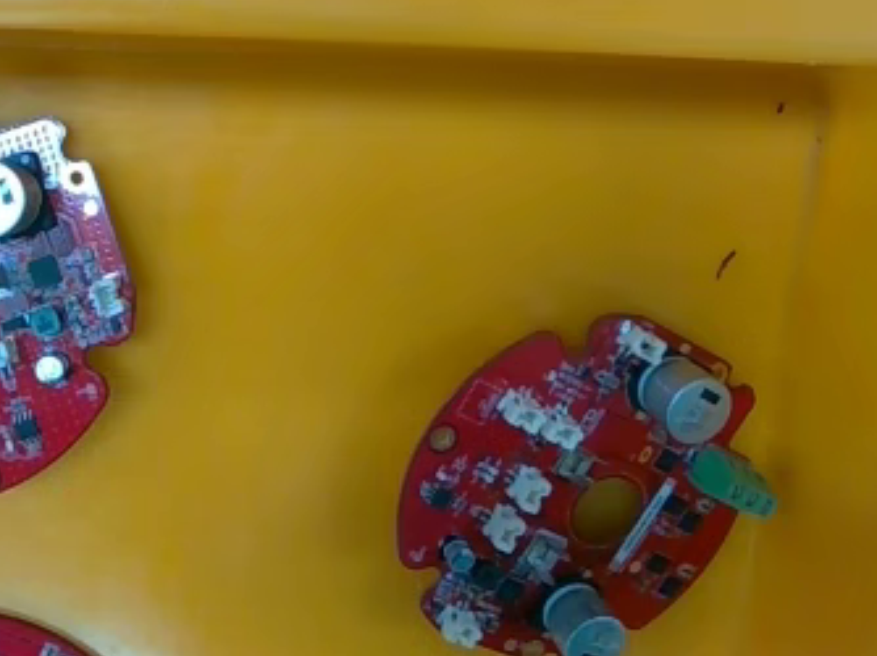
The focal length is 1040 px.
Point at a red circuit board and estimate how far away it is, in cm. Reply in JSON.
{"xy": [584, 415], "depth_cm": 24.2}
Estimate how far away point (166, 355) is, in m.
0.240
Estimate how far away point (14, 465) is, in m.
0.229
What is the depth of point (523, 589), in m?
0.254
